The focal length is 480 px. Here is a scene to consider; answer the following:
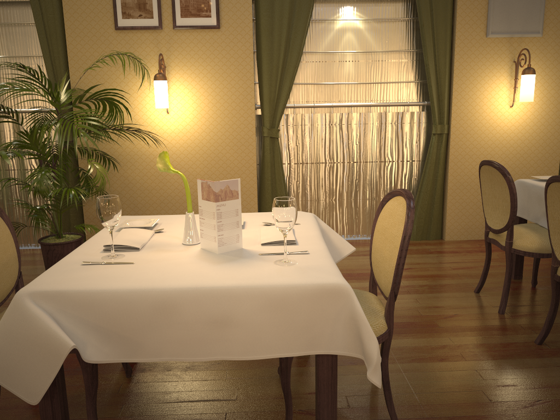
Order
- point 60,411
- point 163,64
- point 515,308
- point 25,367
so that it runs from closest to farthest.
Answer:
point 25,367
point 60,411
point 515,308
point 163,64

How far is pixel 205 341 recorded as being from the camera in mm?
1508

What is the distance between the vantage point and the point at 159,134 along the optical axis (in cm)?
448

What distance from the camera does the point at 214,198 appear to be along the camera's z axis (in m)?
1.78

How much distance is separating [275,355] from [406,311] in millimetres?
1801

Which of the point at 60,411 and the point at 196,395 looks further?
the point at 196,395

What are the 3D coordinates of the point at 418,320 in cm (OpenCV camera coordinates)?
(85, 68, 299)

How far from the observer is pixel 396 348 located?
8.68 ft

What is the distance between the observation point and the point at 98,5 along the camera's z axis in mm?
4239

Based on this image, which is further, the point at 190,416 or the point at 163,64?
the point at 163,64

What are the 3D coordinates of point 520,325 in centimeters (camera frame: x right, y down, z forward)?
(143, 69, 289)

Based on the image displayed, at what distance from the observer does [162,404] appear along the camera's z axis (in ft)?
7.11

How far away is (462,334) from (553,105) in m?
2.91

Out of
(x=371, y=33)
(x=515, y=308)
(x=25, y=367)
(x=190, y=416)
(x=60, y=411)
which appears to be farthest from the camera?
(x=371, y=33)

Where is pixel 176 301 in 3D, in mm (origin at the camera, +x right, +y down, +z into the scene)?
(-315, 280, 1482)

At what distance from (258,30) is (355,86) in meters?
1.06

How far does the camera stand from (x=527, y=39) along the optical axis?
4442mm

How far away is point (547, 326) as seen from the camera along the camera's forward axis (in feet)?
8.54

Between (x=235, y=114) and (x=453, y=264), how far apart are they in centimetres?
233

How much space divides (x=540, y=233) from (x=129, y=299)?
2624 millimetres

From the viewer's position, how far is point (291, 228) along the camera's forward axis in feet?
5.43

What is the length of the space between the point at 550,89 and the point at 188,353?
4.43m

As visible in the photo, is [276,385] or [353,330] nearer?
[353,330]
